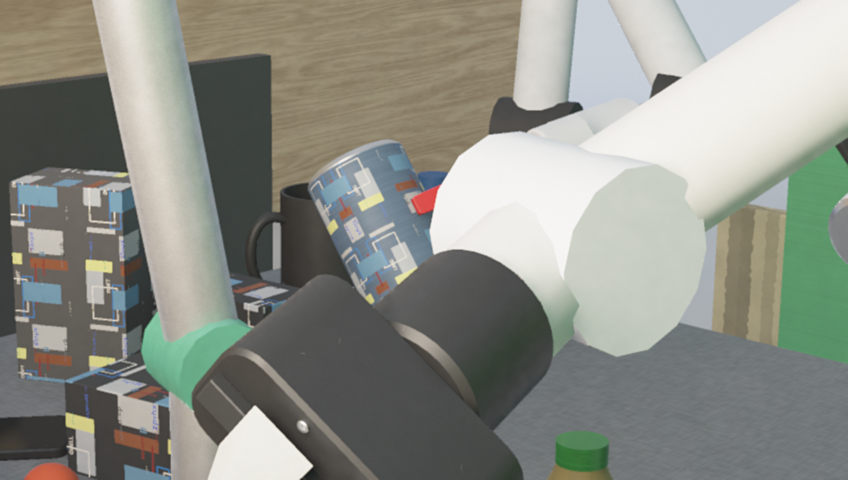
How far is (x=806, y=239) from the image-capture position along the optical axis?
10.559 ft

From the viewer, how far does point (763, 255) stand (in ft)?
12.97

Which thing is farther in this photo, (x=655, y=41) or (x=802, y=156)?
(x=655, y=41)

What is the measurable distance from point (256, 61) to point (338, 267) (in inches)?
16.74

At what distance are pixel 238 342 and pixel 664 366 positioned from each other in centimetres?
87.7

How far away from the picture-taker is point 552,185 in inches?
28.10

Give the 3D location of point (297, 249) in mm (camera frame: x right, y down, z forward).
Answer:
(-114, 9, 1541)

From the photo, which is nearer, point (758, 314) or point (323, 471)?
point (323, 471)

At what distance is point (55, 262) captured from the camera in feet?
4.46

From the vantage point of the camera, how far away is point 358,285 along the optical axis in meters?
1.19

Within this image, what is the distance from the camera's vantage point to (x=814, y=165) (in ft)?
10.43

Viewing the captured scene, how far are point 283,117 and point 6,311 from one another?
343.5cm

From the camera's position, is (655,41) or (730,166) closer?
(730,166)

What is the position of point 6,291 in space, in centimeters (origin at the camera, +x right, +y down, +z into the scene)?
(-41.3, 5.1, 169.4)

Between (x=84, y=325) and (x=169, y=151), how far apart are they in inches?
18.92

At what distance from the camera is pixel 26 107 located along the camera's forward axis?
5.492ft

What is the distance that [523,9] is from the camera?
1489 mm

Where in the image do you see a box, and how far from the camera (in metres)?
(77,272), 1.354 metres
